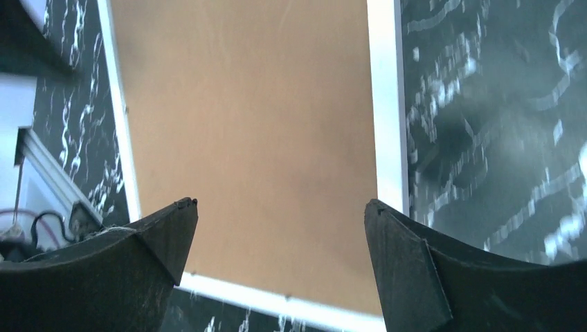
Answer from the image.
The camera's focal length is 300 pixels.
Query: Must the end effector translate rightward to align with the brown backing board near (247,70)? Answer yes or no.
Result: no
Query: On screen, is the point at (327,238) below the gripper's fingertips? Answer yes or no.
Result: yes
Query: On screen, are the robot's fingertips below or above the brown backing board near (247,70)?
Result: below
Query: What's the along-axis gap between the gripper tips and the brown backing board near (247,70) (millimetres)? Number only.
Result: 171
